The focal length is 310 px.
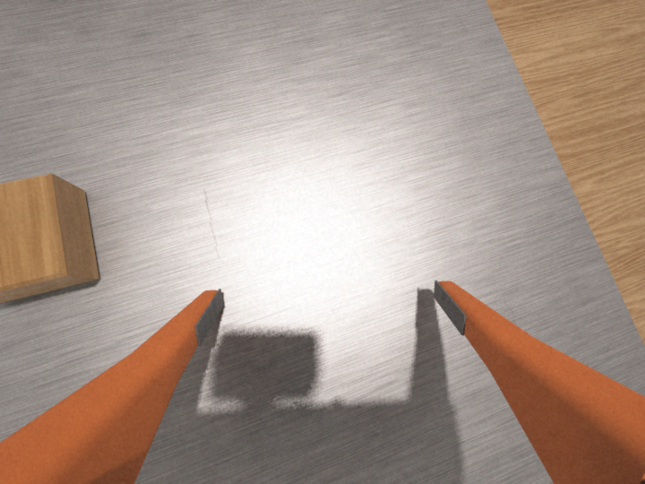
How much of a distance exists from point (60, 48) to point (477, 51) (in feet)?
0.718

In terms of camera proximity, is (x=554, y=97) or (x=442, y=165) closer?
(x=442, y=165)

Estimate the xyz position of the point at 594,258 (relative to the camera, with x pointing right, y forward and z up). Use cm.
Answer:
(14.2, 16.4, -0.9)

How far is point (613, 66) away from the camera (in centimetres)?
102.6

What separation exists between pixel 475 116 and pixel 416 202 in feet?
0.203

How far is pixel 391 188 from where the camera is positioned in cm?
15.9

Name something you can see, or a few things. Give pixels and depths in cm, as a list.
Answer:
- block [44, 237]: 11.7 cm

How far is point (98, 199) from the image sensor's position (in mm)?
143

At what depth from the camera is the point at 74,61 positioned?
15.3 centimetres

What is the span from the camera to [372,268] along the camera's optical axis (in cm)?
15.1

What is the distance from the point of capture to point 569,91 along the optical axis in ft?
3.250

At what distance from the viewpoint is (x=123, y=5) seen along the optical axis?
0.529ft

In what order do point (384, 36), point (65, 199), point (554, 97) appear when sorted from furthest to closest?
point (554, 97)
point (384, 36)
point (65, 199)

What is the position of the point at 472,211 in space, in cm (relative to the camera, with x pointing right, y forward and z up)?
(7.7, 16.2, 1.6)

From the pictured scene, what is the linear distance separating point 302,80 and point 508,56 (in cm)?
12.1

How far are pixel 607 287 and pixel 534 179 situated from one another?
66mm

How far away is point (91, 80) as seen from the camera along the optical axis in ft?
0.501

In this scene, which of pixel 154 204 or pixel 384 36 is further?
pixel 384 36
